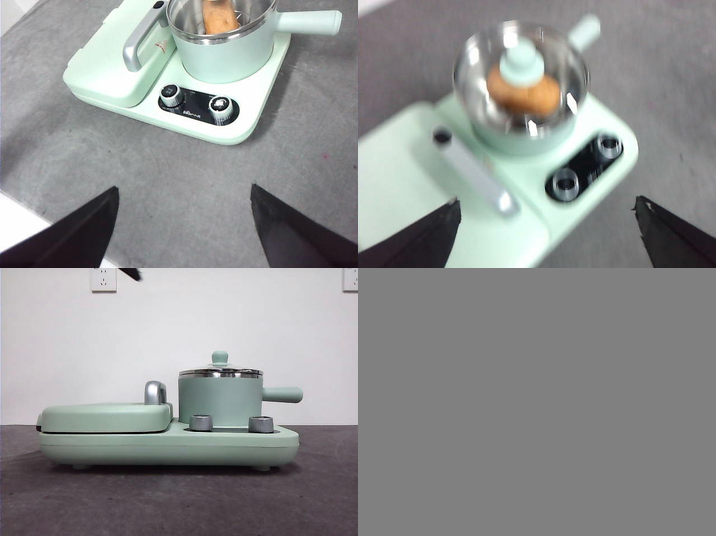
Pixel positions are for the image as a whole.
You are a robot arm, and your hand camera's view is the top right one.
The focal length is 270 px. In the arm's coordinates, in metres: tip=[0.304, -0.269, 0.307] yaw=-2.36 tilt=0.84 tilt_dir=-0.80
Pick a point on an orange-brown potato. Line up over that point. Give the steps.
Orange-brown potato: pixel (523, 94)
Going straight down, the gripper lands at: (547, 250)
Error right in the picture ~ -0.028 m
Error up in the picture ~ 0.162 m
Picture right, in the arm's axes = (cos(yaw), sin(yaw)) = (cos(-2.36), sin(-2.36)) = (-0.710, -0.704)
Picture up, in the arm's axes = (-sin(yaw), cos(yaw)) = (0.704, -0.710)
Move = error right * picture right + error up * picture up = -0.028 * (-0.710, -0.704) + 0.162 * (0.704, -0.710) = (0.134, -0.095) m
New position = tip + move = (0.304, -0.269) + (0.134, -0.095) = (0.438, -0.364) m
Length of the move = sqrt(0.134**2 + (-0.095)**2) = 0.164 m
Lined up to begin with (within 0.02 m)? 0.164 >= 0.02, so no
